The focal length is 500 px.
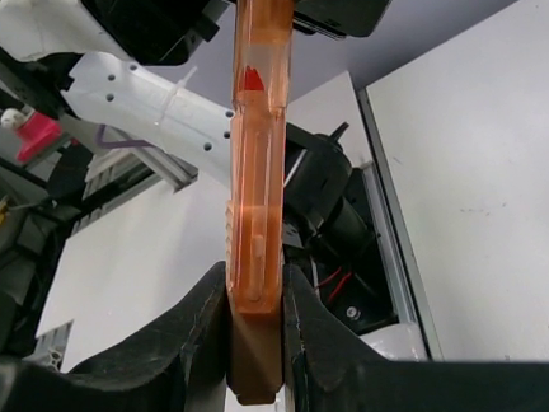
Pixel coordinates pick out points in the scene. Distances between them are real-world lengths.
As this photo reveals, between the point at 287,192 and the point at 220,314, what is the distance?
0.966 feet

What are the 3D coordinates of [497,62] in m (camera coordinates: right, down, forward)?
(0.244, -0.156, 0.543)

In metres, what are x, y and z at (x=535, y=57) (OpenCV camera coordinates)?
(0.271, -0.154, 0.514)

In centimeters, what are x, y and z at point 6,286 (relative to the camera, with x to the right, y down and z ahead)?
(-134.1, 40.4, 248.2)

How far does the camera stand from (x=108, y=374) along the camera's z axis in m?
0.069

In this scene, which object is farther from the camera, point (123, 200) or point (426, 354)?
point (123, 200)

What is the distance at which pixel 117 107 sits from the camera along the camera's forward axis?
0.433m

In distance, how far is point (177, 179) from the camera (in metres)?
0.783

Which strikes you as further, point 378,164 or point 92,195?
point 92,195

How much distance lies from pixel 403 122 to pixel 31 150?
110.1cm

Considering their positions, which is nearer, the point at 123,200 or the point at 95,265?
the point at 95,265

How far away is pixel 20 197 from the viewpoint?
2576 mm

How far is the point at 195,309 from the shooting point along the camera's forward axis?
10.3 centimetres

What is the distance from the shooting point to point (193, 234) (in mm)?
691

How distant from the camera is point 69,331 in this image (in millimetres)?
743

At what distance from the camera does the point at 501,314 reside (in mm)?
383

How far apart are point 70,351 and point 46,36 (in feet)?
1.616

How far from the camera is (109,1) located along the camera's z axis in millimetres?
262

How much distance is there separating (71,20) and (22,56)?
0.116 meters

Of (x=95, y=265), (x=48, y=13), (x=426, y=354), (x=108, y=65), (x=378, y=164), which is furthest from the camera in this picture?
(x=95, y=265)

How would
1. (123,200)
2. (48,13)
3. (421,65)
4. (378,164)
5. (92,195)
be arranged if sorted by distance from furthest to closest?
(92,195)
(123,200)
(421,65)
(378,164)
(48,13)

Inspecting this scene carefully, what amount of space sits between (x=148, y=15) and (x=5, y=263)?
2.583 metres

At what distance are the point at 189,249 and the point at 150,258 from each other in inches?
3.18
